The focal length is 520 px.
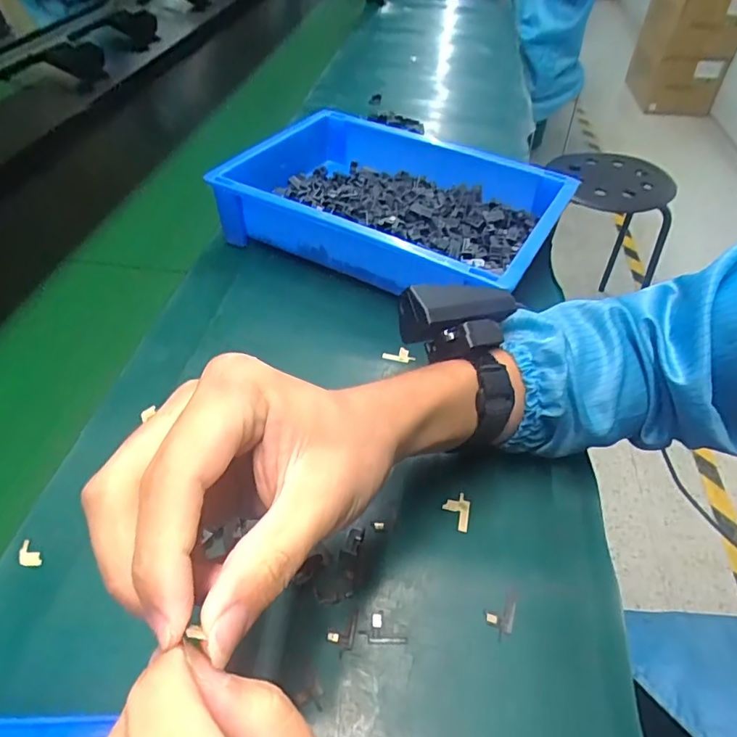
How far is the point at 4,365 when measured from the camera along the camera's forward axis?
44.8 centimetres

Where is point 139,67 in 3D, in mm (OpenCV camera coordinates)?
(-476, -626, 1072)

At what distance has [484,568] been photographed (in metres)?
0.311

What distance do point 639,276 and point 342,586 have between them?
65.52 inches

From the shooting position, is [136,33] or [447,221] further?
[136,33]

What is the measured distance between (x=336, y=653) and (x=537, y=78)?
1.869 m

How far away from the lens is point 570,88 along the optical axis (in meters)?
2.024

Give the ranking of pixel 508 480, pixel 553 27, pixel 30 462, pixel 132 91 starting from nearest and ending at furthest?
pixel 508 480 < pixel 30 462 < pixel 132 91 < pixel 553 27

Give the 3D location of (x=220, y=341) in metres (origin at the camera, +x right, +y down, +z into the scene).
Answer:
(-0.127, -0.023, 0.442)

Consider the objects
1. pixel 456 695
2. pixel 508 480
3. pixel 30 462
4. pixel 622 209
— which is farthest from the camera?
pixel 622 209

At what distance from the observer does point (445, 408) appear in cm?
27.4

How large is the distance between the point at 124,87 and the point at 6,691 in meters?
1.193

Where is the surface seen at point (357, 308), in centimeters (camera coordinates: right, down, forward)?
(-1.0, -5.5, 47.2)

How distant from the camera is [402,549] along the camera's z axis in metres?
0.319

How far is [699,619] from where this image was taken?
470 millimetres

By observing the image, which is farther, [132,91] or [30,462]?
[132,91]

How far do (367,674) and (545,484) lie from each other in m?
0.168

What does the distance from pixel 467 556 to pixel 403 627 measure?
0.058m

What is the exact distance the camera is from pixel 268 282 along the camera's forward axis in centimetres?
49.3

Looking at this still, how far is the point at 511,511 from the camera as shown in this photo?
0.341 m

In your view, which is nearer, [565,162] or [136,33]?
[136,33]

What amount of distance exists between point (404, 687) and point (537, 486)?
154 millimetres

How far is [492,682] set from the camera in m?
0.267
